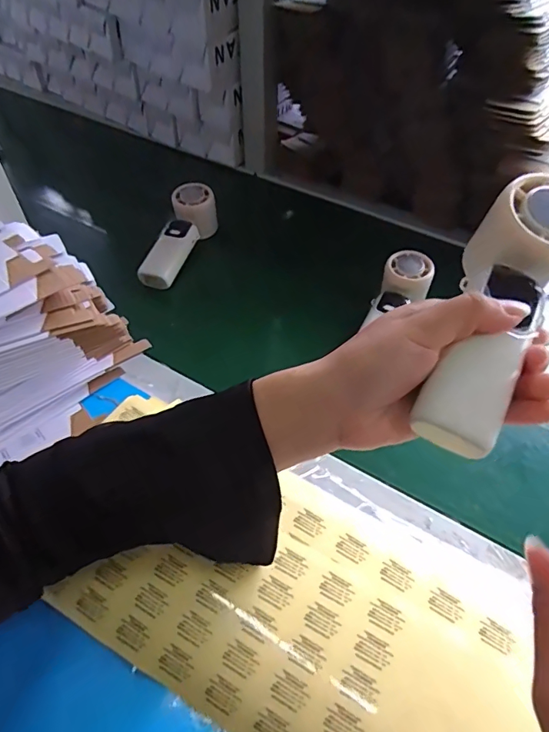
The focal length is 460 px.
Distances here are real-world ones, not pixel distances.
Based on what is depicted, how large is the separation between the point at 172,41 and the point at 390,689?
785 millimetres

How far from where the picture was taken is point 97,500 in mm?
248

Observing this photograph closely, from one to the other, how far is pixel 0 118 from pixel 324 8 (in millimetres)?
802

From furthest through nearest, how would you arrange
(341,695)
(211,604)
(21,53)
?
(21,53)
(211,604)
(341,695)

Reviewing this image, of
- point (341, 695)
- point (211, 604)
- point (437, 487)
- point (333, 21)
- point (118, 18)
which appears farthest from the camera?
point (118, 18)

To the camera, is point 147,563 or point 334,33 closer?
point 147,563

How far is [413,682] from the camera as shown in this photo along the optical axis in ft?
0.896

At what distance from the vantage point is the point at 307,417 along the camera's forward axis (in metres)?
0.238

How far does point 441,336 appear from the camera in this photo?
221 mm

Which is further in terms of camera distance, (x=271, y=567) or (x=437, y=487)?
(x=437, y=487)

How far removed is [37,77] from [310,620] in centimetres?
117.0

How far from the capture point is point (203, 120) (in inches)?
30.06

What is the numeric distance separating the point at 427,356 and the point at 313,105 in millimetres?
633

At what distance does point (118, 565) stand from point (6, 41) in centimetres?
117.8

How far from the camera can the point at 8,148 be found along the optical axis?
3.599 feet

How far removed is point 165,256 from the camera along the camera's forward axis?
23.45 inches

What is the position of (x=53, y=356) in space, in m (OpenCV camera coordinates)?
(-0.185, -0.007, 0.392)

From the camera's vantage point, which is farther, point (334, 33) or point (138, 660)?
point (334, 33)

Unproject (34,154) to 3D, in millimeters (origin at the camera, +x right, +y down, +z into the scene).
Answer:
(-526, -462, 1052)

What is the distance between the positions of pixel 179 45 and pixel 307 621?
28.74 inches

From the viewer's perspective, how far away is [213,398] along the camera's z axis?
0.877ft

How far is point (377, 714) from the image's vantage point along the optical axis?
0.265m

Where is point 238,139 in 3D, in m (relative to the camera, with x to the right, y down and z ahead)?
(-0.057, -0.365, 0.765)
